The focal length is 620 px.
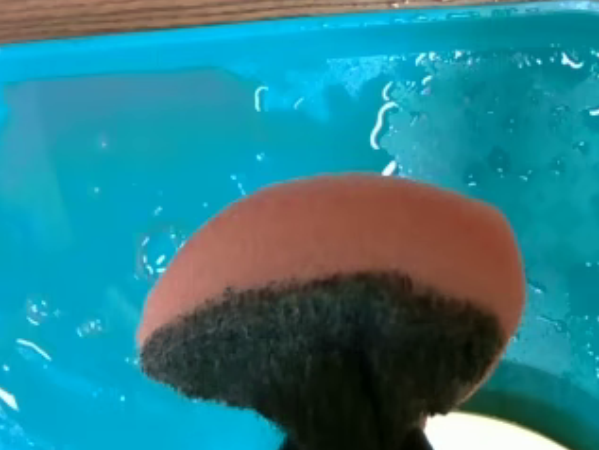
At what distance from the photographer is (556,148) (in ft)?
0.739

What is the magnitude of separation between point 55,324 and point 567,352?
249 millimetres

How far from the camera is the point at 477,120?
0.233 m

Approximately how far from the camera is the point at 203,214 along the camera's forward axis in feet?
0.930

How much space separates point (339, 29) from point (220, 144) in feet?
0.241

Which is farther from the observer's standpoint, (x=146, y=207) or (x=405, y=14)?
(x=146, y=207)

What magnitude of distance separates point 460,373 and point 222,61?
21.3 cm

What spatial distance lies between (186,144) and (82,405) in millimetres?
157

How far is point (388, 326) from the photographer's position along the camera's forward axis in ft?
0.236

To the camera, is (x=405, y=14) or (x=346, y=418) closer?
(x=346, y=418)

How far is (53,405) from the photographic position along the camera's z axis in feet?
1.124

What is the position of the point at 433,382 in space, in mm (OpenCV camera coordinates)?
(16, 19, 73)

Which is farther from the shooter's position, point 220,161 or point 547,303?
point 220,161

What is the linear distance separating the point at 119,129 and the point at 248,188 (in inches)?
2.65

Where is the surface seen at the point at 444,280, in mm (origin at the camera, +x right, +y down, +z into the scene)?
(18, 7, 74)

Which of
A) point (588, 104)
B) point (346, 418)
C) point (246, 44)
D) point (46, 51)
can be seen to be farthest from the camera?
point (46, 51)

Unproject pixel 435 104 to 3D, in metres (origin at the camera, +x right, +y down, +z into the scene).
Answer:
(0.054, -0.047, 0.237)

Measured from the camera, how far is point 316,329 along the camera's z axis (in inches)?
2.86

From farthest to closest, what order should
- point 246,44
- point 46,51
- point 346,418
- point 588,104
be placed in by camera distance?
point 46,51 > point 246,44 > point 588,104 > point 346,418

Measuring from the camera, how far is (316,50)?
0.246 meters

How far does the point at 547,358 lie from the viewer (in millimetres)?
246

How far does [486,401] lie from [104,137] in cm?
20.8

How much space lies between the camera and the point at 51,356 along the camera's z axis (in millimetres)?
334
